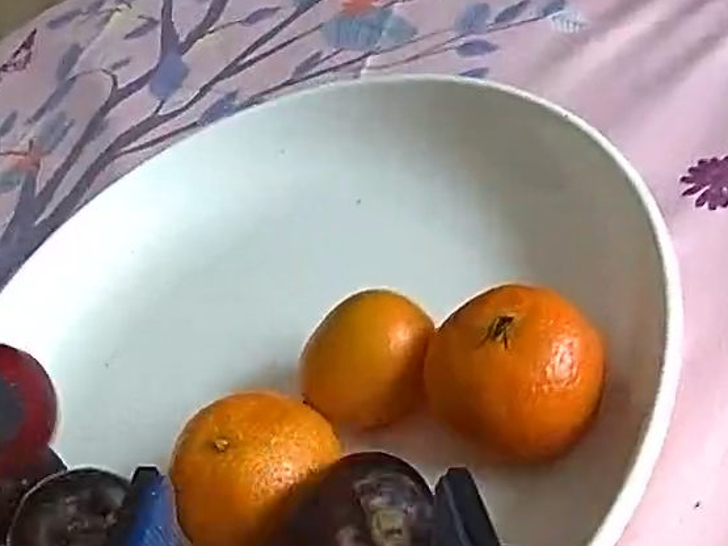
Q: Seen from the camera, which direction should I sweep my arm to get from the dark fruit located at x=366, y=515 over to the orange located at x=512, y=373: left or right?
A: right
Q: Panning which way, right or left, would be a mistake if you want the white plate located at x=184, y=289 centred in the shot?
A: right
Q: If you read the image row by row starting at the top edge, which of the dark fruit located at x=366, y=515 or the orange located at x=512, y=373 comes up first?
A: the orange
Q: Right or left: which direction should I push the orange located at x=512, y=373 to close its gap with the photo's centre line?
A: left
